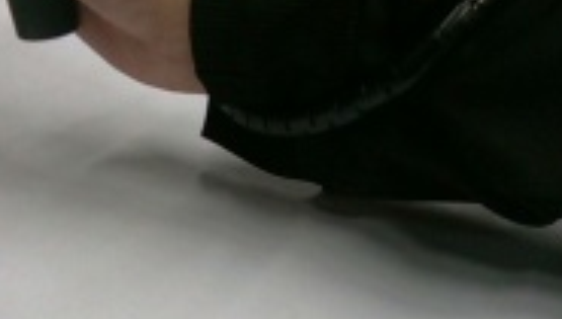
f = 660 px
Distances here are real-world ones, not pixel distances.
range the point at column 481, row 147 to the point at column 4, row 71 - 10in
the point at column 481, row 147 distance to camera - 9in
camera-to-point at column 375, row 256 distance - 11in
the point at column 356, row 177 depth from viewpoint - 10in
